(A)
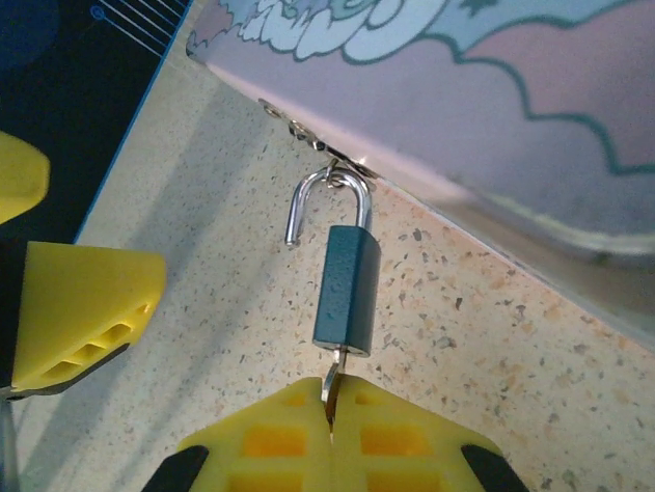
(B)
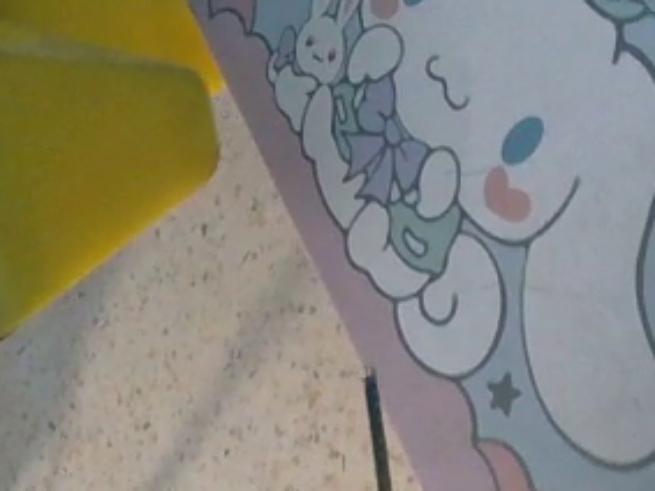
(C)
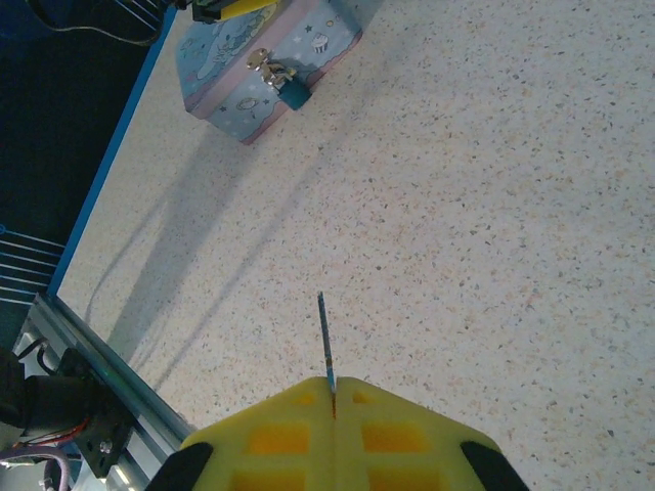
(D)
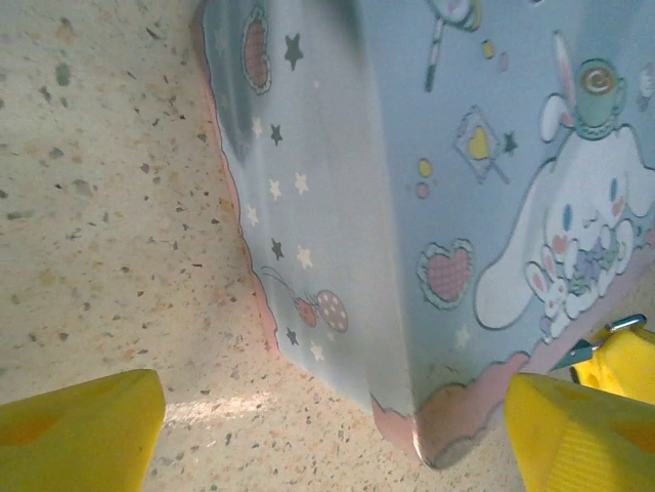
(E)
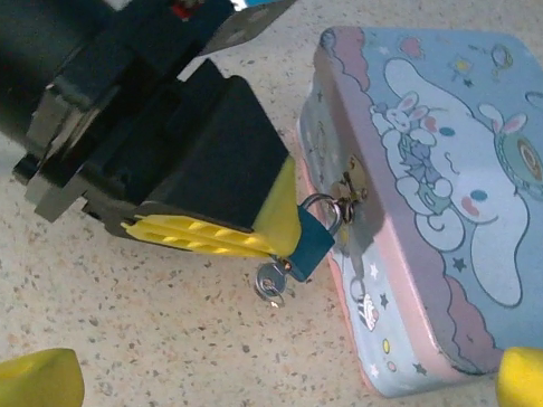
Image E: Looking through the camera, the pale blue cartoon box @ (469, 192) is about 7 in away.
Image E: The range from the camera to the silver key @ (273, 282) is 7 in.
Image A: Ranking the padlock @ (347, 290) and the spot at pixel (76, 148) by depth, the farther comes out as the spot at pixel (76, 148).
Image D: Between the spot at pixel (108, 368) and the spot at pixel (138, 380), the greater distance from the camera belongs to the spot at pixel (108, 368).
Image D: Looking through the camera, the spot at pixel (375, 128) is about 3 in away.
